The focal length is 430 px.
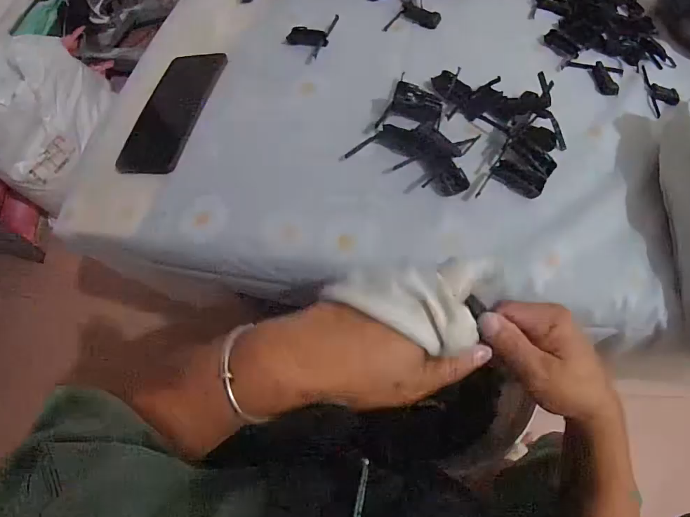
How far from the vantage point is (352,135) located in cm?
39.6

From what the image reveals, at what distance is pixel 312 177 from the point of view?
1.238ft

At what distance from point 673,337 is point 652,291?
55mm

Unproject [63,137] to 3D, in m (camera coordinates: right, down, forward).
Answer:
(-0.662, -0.285, 0.813)

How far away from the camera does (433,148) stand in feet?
1.22

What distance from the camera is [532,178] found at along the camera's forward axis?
357 mm

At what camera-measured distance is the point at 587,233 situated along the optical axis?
33.8cm

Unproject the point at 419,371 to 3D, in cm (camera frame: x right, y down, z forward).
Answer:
(4.2, 6.5, 24.0)

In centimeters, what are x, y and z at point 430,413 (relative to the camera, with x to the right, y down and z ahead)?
(12.9, 24.1, 63.2)

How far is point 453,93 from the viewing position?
1.298ft

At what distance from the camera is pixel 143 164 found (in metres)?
0.39

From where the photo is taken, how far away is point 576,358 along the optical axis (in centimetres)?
25.2

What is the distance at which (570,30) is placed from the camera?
0.45 metres
